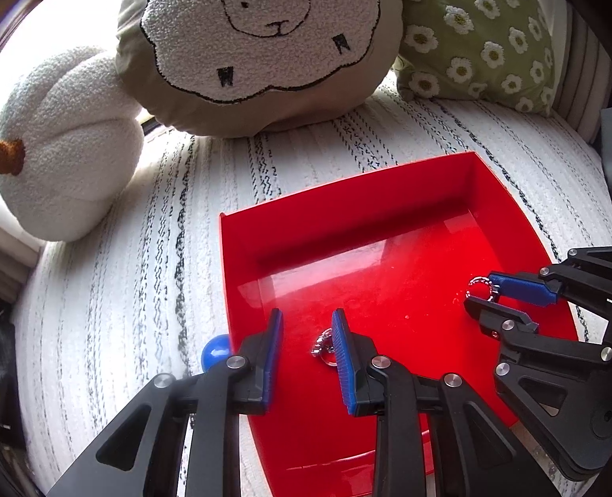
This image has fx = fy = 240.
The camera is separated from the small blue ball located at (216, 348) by 11.9 centimetres.
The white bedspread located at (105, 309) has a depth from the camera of 19.9 centimetres.
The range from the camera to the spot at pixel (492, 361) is 12.2 centimetres.
